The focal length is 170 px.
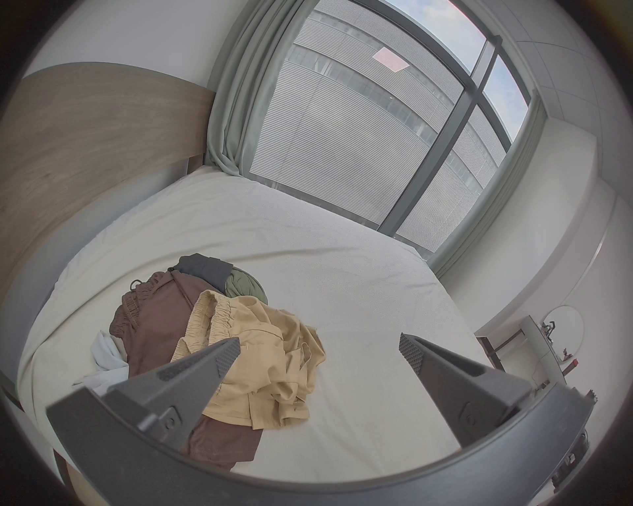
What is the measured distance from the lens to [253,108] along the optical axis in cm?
76.4

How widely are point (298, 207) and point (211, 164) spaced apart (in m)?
0.637

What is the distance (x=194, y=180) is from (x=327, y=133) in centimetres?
89.8

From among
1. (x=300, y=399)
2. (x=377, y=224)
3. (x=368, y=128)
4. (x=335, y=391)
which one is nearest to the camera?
(x=300, y=399)

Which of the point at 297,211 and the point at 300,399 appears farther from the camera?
the point at 297,211

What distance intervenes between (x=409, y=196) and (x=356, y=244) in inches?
31.28

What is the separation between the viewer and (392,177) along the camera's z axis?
1.307m

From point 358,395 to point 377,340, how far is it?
201 mm

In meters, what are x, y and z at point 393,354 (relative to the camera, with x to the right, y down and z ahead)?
(0.252, 0.332, 0.479)

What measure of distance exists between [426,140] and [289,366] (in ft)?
5.628

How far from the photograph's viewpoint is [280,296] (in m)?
0.477

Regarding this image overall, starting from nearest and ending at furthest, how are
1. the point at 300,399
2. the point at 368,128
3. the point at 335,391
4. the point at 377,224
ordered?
the point at 300,399 < the point at 335,391 < the point at 368,128 < the point at 377,224

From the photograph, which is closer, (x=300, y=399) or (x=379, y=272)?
(x=300, y=399)

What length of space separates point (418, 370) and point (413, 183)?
161.4 cm

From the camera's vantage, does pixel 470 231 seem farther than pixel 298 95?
Yes

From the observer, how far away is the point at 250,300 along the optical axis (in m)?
0.365

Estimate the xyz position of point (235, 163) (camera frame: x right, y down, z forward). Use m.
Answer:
(-0.525, -0.588, 0.978)

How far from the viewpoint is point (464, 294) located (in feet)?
5.046

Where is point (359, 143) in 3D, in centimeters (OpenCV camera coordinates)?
(31.9, -80.6, 110.9)

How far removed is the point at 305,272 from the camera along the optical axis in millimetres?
605

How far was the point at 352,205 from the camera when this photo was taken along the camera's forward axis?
1424 millimetres

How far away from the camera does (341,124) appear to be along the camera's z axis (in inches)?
39.77

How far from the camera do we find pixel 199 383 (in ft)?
0.170
